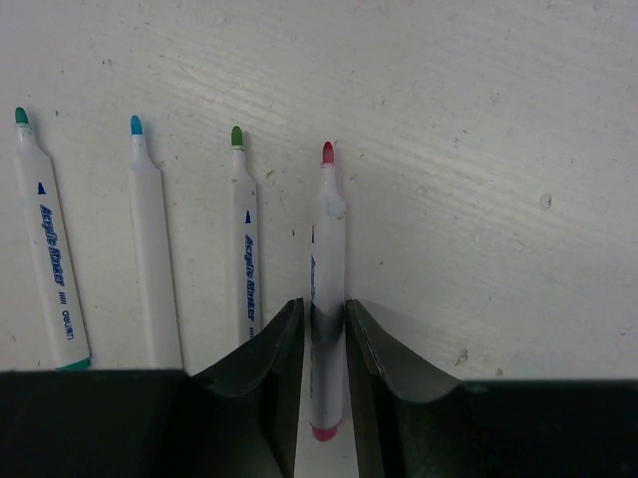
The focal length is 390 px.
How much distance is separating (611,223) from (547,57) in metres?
0.062

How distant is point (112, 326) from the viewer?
0.166 meters

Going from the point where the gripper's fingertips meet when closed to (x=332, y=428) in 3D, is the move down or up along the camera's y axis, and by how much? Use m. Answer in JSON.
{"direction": "down", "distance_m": 0.055}

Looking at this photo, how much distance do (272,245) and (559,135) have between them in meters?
0.111

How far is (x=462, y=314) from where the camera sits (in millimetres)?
148

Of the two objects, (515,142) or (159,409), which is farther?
(515,142)

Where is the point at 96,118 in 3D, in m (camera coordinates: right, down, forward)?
(-0.092, -0.051, 0.155)

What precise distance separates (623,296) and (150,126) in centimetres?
18.8

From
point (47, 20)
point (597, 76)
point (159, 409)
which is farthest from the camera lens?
point (47, 20)

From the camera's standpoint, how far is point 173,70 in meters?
0.149

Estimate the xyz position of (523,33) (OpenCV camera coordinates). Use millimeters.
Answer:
(67, -73, 133)

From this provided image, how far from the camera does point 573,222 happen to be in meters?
0.139

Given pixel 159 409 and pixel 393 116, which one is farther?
pixel 393 116

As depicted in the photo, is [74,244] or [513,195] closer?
[513,195]

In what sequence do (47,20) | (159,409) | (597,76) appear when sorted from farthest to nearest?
(47,20) > (597,76) > (159,409)

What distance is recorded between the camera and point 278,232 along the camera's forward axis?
0.152 m

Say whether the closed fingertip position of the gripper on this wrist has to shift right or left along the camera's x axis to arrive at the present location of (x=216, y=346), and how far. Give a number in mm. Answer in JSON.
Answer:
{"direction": "left", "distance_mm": 44}

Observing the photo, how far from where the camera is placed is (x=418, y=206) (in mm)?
144

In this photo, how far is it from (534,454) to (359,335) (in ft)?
0.250

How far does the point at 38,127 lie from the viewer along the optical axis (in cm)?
15.8

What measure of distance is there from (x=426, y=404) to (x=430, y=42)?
0.434 feet

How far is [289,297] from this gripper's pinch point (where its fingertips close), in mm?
15

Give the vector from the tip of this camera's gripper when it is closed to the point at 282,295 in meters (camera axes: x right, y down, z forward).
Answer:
(-0.016, 0.002, 0.006)

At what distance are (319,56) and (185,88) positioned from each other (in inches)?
2.07

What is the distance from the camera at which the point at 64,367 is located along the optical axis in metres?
0.160

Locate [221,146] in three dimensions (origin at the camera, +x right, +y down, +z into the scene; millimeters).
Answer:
(-40, -38, 150)

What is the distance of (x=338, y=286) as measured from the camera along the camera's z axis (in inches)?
5.79
